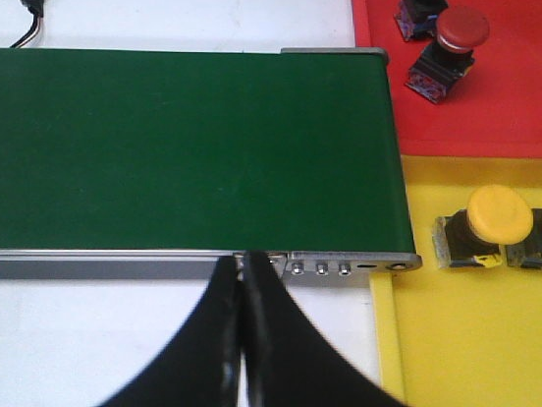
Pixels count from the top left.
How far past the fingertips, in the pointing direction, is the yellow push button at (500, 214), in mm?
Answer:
168
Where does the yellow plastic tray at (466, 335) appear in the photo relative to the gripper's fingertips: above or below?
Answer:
below
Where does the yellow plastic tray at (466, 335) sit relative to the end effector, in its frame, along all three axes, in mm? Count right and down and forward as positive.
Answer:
(150, 158, 173)
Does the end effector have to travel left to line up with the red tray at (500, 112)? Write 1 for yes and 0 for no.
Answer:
0
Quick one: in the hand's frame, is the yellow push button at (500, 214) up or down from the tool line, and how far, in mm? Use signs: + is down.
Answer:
64
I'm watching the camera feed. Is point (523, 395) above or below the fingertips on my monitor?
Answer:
below
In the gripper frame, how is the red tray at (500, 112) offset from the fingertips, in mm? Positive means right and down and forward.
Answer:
(217, 38, 308)
